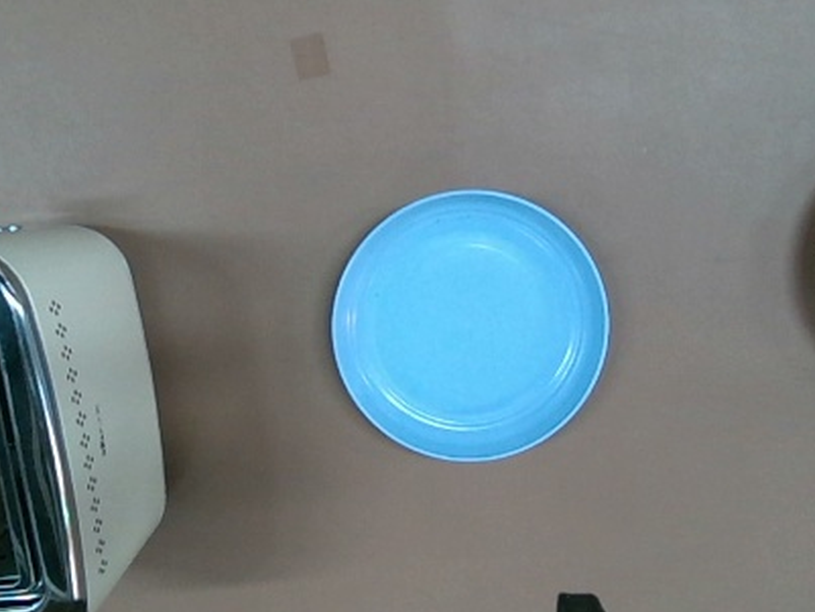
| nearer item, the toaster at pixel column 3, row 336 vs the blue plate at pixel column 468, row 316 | The toaster. |
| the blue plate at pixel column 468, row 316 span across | 20.0 cm. |
